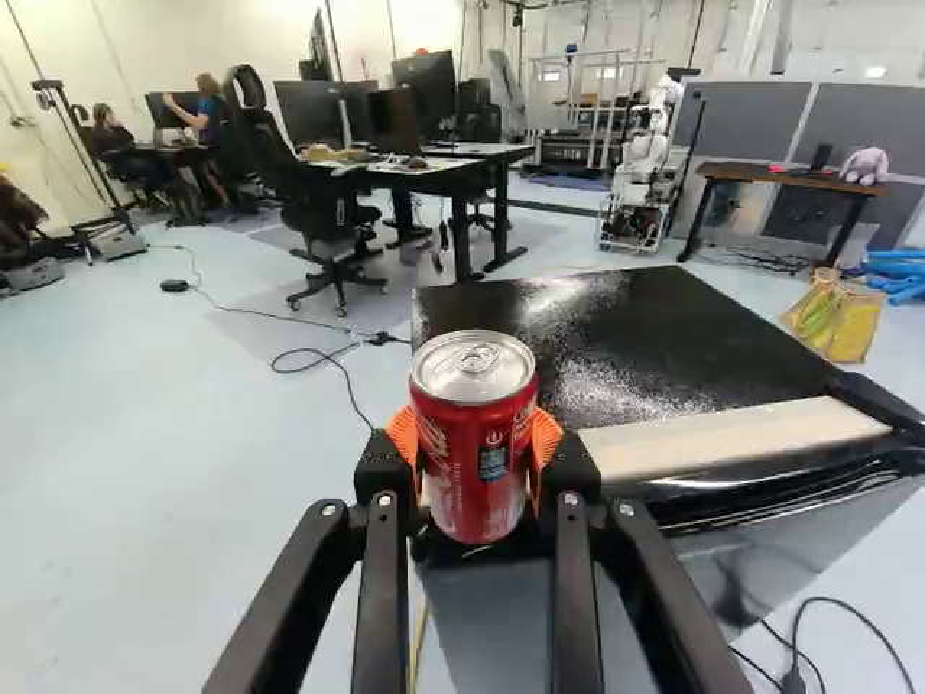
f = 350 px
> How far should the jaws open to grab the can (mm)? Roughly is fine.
About 49 millimetres.
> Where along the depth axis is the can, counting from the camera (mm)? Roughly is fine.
About 148 millimetres.
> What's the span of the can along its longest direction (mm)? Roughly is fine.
About 112 millimetres.
